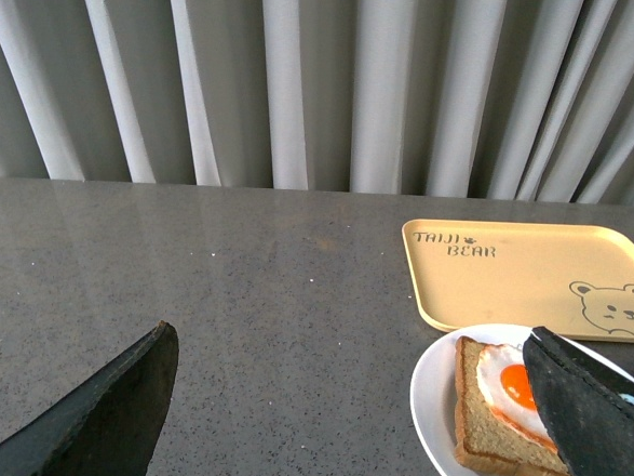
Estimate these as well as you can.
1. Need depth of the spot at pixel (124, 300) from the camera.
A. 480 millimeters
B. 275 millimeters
A. 480 millimeters
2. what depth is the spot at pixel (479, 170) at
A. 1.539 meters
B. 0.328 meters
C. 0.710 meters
C. 0.710 meters
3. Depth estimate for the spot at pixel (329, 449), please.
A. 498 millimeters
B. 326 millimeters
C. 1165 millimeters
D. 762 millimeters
B. 326 millimeters
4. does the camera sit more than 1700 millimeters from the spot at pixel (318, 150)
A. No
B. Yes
A. No
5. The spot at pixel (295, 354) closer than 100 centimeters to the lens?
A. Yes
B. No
A. Yes
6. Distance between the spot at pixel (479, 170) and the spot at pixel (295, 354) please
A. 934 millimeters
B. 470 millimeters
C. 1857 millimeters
B. 470 millimeters
